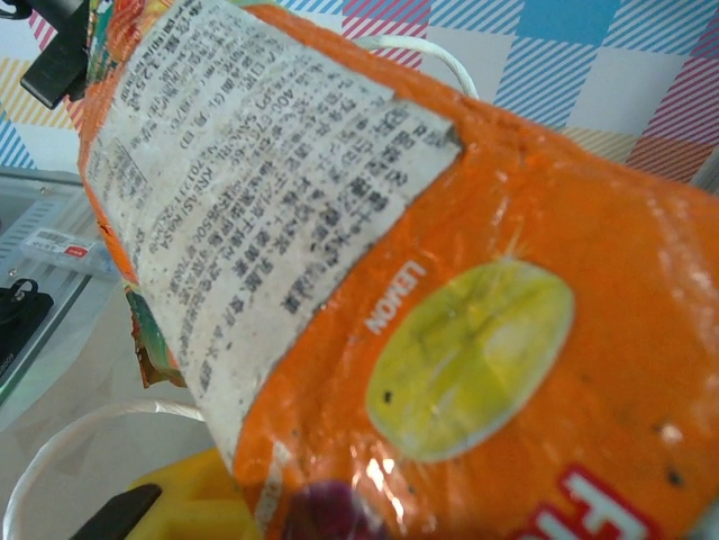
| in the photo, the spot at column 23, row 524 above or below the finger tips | below |
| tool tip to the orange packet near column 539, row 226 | 0.06 m |
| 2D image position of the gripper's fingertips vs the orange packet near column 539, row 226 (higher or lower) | lower |
